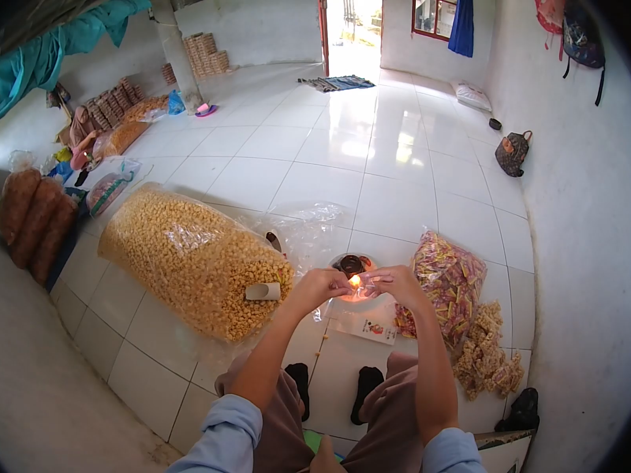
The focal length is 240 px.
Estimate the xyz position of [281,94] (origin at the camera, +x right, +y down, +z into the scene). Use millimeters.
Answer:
(-284, -1310, 1926)

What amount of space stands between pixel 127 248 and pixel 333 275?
0.772 meters

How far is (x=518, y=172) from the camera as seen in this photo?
122.3cm

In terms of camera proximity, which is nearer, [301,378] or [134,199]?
[301,378]

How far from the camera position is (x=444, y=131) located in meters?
1.640

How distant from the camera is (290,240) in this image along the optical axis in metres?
0.913

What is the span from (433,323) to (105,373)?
1249 mm

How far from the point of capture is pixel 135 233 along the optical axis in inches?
27.82

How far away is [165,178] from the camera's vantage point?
4.291ft

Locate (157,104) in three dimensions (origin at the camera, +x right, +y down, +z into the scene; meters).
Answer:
(-1.951, -1.701, 2.226)

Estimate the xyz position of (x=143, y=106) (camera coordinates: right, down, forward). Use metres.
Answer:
(-2.151, -1.717, 2.179)

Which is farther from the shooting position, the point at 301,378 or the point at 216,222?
the point at 216,222

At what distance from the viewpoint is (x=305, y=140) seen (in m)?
1.477

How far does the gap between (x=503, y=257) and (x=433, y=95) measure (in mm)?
1961

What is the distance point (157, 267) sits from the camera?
0.699m

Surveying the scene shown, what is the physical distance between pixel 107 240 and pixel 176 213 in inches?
15.47

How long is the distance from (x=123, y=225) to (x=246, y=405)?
84.4 cm

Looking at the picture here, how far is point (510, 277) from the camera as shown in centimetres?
87.6

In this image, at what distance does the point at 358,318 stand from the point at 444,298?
321 mm

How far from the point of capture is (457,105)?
1872 mm
